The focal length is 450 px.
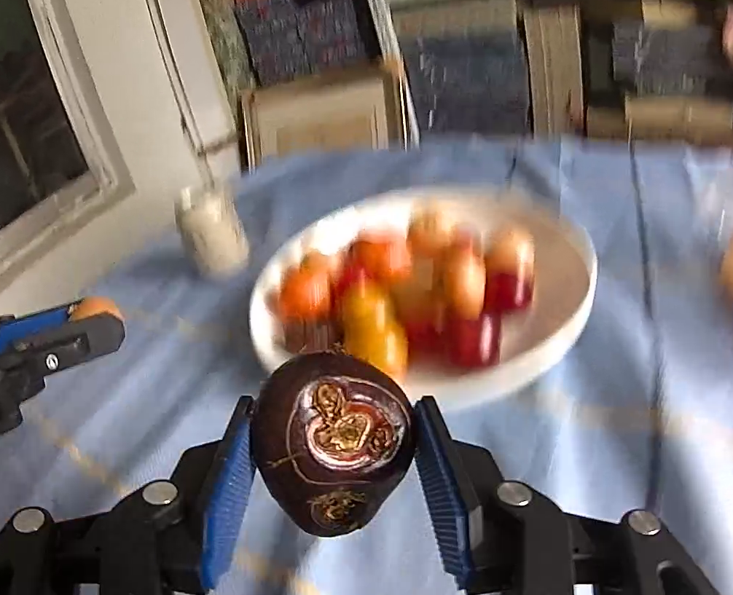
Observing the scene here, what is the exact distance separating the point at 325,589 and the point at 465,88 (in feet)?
4.607

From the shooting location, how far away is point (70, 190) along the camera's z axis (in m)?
1.224

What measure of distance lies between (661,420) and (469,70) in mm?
1300

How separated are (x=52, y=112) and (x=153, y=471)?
143.8 centimetres

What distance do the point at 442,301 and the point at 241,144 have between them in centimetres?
163.0

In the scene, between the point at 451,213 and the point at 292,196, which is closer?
the point at 451,213

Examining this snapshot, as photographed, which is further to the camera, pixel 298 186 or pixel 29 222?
pixel 29 222

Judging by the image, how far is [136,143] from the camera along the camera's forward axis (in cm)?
131.9

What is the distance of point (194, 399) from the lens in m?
0.314

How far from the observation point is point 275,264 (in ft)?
1.254

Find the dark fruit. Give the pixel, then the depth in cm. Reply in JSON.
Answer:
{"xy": [331, 453], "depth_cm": 10.1}

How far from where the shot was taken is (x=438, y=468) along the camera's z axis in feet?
0.293

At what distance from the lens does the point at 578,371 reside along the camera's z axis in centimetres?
25.3

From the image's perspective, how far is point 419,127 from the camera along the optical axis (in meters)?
1.445

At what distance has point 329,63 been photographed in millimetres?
1475

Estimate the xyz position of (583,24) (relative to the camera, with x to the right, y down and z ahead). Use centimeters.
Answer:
(67.5, -82.1, 105.4)

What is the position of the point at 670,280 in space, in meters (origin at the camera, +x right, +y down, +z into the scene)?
(0.247, -0.013, 0.302)

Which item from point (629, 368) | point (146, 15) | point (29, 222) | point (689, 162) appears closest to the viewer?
point (629, 368)
